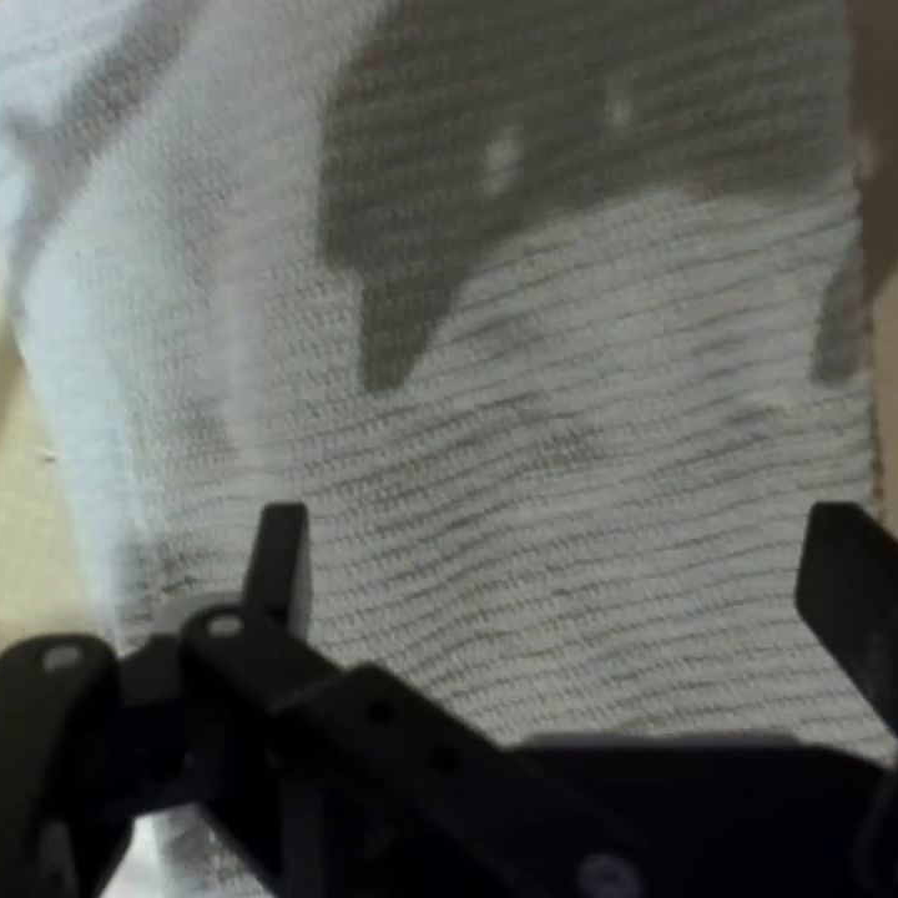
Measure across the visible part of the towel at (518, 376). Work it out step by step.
Physical size ≈ 19.5 cm
Edges: (29, 376), (868, 376)
Size in pixels = 868 - 29 = 839 px
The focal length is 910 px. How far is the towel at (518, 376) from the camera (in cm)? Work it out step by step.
Depth = focal length · physical size / size in pixels = 910 · 19.5 / 839 = 21.2 cm
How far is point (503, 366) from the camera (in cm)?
21.0
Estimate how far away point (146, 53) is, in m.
0.20
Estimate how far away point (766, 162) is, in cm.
19.8
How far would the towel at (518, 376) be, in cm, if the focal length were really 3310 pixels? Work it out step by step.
Depth = focal length · physical size / size in pixels = 3310 · 19.5 / 839 = 76.9 cm
